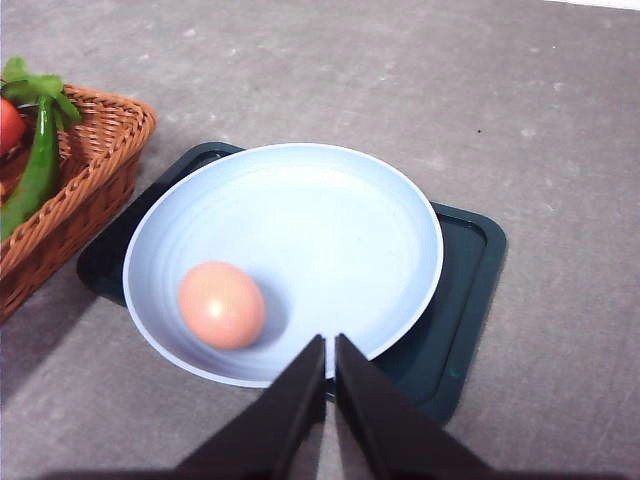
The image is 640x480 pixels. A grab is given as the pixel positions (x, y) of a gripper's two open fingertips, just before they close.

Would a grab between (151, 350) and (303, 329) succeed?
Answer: No

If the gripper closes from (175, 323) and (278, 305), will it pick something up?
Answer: Yes

